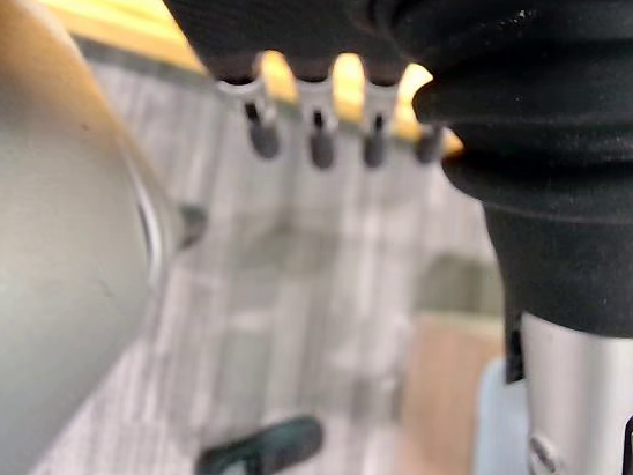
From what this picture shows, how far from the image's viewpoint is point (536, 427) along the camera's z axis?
0.071 metres

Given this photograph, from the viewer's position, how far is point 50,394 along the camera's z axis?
0.097 metres

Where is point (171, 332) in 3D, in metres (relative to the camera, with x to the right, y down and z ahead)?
(-0.210, 0.137, 0.517)

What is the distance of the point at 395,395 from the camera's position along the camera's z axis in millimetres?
585

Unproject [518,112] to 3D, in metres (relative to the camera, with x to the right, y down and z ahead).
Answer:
(0.030, -0.018, 0.050)

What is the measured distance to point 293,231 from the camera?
0.562 meters

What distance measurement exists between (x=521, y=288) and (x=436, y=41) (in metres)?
0.048

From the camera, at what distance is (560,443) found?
0.066 metres

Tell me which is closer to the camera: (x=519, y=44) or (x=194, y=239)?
(x=519, y=44)

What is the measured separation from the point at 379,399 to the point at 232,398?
23.6 cm

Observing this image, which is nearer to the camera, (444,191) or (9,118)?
(9,118)

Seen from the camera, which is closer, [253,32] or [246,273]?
[253,32]

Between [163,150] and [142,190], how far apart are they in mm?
433

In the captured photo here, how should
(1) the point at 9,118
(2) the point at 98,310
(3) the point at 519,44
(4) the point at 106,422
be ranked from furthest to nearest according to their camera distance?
(4) the point at 106,422
(2) the point at 98,310
(1) the point at 9,118
(3) the point at 519,44

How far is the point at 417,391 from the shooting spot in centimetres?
56.8

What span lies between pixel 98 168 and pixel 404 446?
63.3 centimetres

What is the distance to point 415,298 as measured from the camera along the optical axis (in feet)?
1.979

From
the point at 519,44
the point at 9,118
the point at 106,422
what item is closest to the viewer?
the point at 519,44

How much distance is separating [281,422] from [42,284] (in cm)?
53.1

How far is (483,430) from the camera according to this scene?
42.0 cm

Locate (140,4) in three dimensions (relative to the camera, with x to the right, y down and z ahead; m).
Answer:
(-0.159, -0.212, 0.320)

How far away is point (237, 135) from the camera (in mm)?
547

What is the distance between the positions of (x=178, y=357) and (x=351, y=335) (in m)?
0.265
